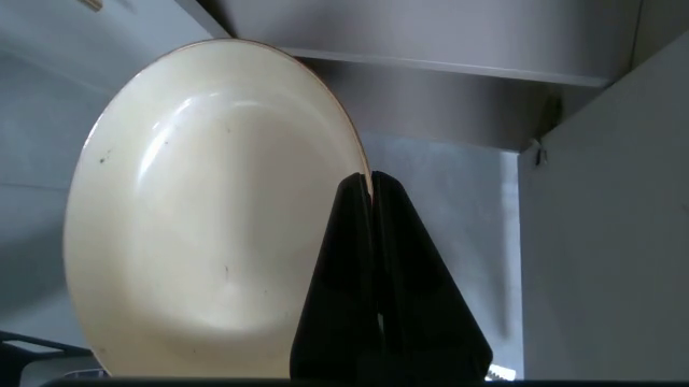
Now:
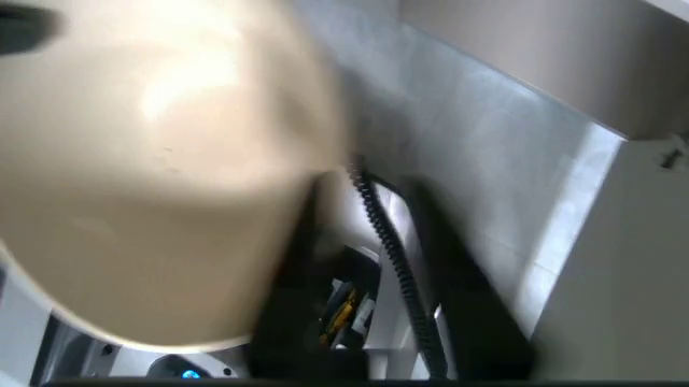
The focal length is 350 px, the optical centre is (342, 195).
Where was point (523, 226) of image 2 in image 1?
[486, 255]
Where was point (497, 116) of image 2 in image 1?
[426, 171]
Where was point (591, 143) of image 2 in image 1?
[508, 167]
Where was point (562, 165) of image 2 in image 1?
[495, 193]
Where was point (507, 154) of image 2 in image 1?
[447, 198]
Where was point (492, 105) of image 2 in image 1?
[419, 164]
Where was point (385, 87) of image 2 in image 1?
hidden
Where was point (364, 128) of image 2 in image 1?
hidden
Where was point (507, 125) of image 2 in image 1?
[437, 175]
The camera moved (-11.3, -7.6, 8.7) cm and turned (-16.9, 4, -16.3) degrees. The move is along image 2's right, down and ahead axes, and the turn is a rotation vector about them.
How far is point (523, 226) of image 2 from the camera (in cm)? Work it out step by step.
Match in image 1: (486, 255)
Lens distortion: small
Without the rotation = (486, 255) rotated by (16.9, -4, 16.3) degrees = (448, 185)
Disparity in x = 448 - 523 = -75 px
Pixels from centre = 448 - 342 = 106 px
Depth = (focal length · move right - pixels from centre · move ahead) / disparity = (350 · (-11.3) - 106 · 8.7) / (-75) = (-3955 - 922.2) / (-75) = -4877.2 / (-75) = 65.0 cm
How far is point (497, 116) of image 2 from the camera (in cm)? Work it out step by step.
Match in image 1: (426, 171)
Lens distortion: small
Without the rotation = (426, 171) rotated by (16.9, -4, 16.3) degrees = (423, 88)
Disparity in x = 423 - 497 = -74 px
Pixels from centre = 423 - 342 = 81 px
Depth = (focal length · move right - pixels from centre · move ahead) / disparity = (350 · (-11.3) - 81 · 8.7) / (-74) = (-3955 - 704.7) / (-74) = -4659.7 / (-74) = 63.0 cm
